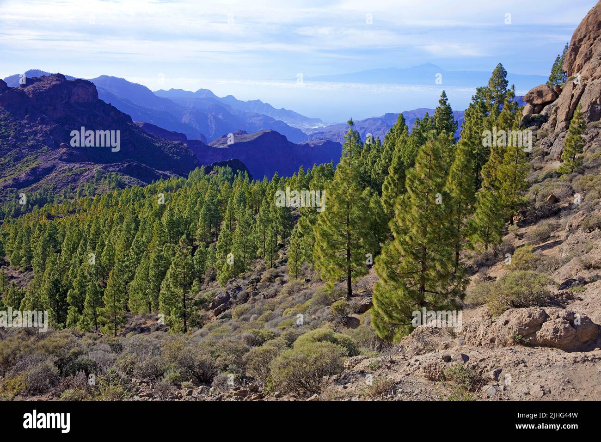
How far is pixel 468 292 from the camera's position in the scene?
17.8 m

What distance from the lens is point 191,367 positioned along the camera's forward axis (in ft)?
34.6

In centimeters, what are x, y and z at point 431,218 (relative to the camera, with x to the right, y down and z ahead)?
(510, -8, 1462)

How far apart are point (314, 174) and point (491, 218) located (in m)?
24.6

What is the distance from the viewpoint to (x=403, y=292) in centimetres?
1456

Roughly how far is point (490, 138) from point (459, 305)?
2580cm

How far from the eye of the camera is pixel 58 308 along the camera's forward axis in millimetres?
43500

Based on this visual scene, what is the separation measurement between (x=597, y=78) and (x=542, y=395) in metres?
48.2

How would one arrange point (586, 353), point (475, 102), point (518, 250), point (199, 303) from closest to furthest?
point (586, 353) < point (518, 250) < point (199, 303) < point (475, 102)

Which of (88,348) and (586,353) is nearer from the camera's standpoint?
(586,353)

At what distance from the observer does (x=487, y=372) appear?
7301mm

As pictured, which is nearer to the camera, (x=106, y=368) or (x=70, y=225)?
(x=106, y=368)

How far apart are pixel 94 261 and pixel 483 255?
47437mm

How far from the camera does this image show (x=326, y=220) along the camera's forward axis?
23.0 metres

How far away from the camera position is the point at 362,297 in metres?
22.4

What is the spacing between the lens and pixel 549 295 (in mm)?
10547

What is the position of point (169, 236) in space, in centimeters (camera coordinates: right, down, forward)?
(-1942, 223, 5550)

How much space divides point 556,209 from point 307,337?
911 inches

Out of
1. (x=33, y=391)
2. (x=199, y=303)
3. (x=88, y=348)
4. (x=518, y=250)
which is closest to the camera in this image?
(x=33, y=391)

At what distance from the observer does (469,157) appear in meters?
23.7

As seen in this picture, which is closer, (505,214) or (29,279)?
(505,214)

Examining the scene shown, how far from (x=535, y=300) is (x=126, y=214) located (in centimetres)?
7283

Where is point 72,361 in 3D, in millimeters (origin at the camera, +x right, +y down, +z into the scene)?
(-6239, 3845, 10266)
